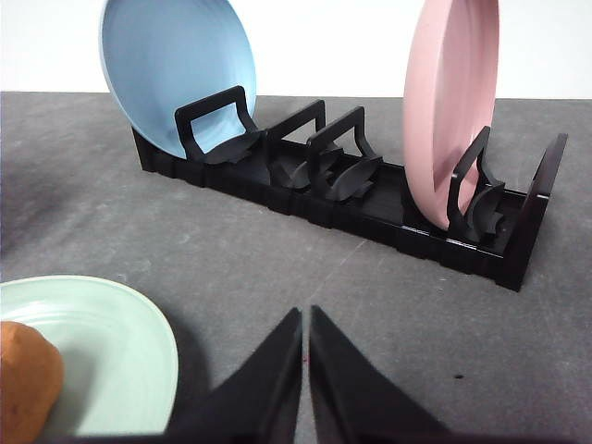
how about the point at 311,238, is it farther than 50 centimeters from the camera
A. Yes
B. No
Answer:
B
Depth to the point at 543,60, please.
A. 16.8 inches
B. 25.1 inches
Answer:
B
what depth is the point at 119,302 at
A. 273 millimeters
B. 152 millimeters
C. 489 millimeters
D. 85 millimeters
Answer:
A
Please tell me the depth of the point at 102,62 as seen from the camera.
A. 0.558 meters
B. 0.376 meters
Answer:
B
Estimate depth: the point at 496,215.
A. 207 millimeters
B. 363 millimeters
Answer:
B
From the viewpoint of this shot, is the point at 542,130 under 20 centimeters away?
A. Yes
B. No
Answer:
B
